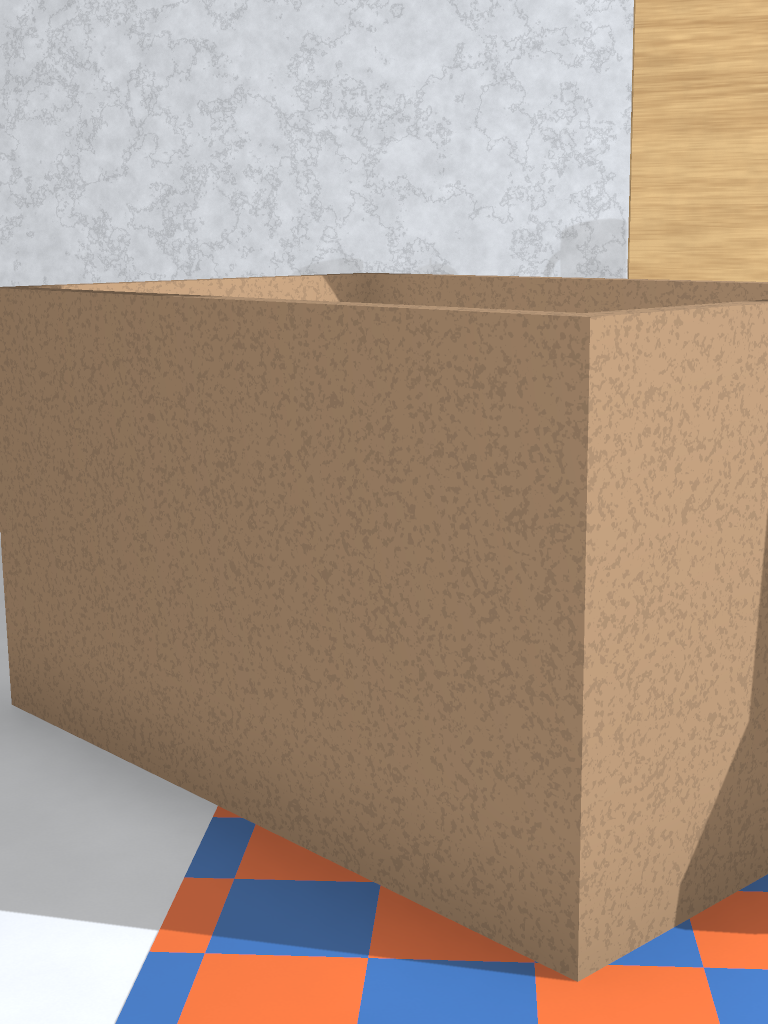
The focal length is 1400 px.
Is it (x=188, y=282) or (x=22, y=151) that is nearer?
(x=188, y=282)

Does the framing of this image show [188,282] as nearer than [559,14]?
Yes

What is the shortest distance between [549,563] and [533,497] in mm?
17

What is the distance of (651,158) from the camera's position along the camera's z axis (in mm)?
1827

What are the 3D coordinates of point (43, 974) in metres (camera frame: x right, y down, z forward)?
(-0.090, 0.122, 0.368)

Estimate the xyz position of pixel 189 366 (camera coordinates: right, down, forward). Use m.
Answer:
(-0.062, -0.047, 0.449)

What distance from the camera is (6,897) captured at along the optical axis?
1.348 ft

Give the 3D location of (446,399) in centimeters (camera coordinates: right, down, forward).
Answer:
(1.6, -2.9, 36.6)

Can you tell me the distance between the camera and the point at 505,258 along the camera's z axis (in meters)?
3.622

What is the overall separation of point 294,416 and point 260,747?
11.1 centimetres

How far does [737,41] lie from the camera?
69.46 inches

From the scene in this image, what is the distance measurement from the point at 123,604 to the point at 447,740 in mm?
163

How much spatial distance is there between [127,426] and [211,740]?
0.364ft

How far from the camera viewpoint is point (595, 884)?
1.181 feet

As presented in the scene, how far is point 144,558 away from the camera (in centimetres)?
48.5

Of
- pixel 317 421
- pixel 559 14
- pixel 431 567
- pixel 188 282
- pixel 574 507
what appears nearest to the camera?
pixel 574 507

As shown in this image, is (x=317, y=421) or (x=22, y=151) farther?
(x=22, y=151)

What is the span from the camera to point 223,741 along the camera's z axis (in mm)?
465

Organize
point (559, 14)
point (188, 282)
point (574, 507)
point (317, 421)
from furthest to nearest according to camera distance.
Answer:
point (559, 14) → point (188, 282) → point (317, 421) → point (574, 507)

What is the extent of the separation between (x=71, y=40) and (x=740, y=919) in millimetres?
3930

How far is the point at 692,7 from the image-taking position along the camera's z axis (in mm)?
1775

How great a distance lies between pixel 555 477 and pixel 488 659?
0.056 meters

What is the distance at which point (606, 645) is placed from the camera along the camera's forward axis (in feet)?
1.145
